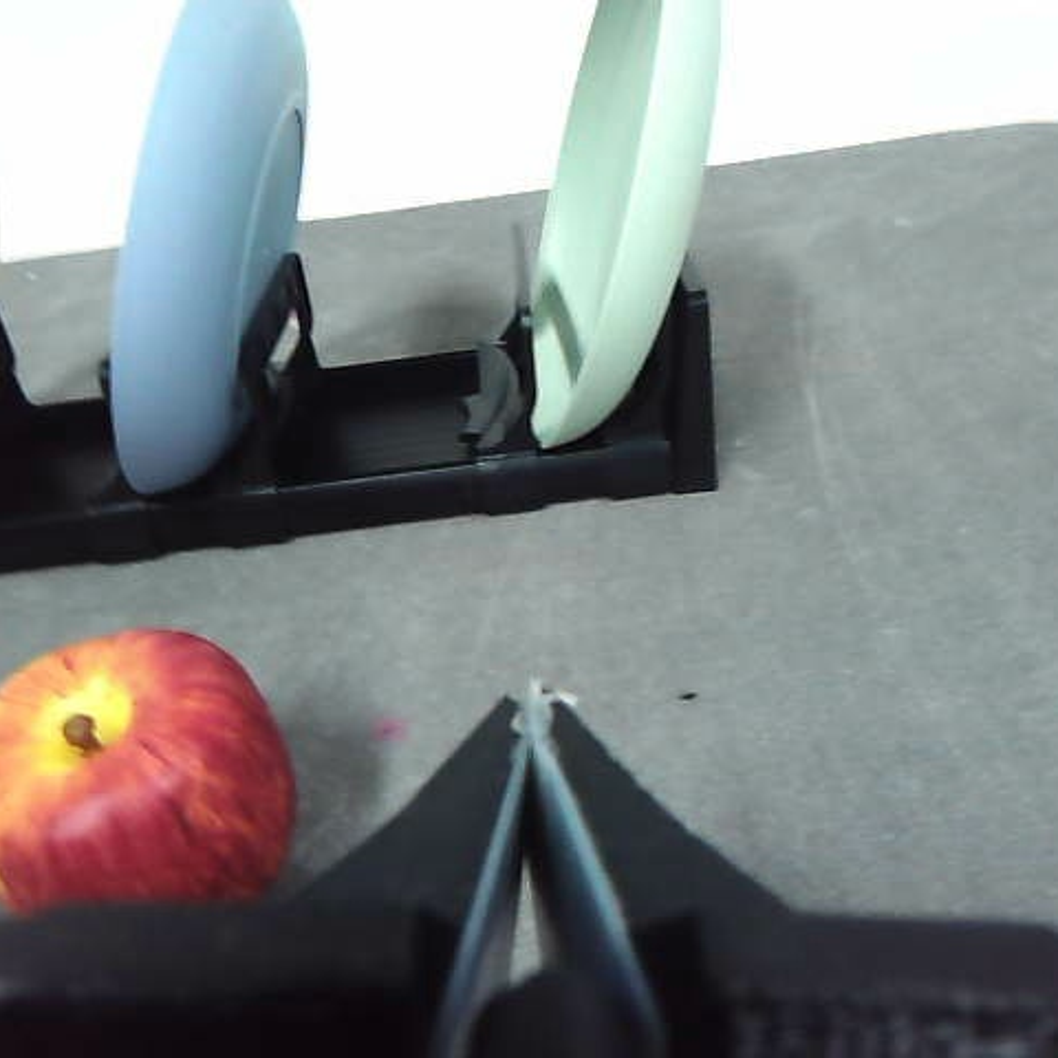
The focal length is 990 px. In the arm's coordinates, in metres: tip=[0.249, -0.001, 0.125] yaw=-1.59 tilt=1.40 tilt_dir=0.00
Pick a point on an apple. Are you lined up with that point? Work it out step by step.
Apple: at (122, 768)
Spot straight below the gripper: below the picture
Offset right in the picture ≈ -0.096 m
Offset up in the picture ≈ 0.055 m
Picture right, in the arm's axes = (cos(yaw), sin(yaw)) = (cos(-1.59), sin(-1.59)) = (-0.019, -1.000)
Picture up, in the arm's axes = (-sin(yaw), cos(yaw)) = (1.000, -0.019)
Move = offset right · picture right + offset up · picture up = -0.096 · (-0.019, -1.000) + 0.055 · (1.000, -0.019) = (0.057, 0.095) m
Goal = tip + move = (0.249, -0.001) + (0.057, 0.095) = (0.306, 0.094) m
Distance to move = √(0.057² + 0.095²) = 0.111 m
Lined up (within 0.02 m)? 0.111 ≥ 0.02, so no
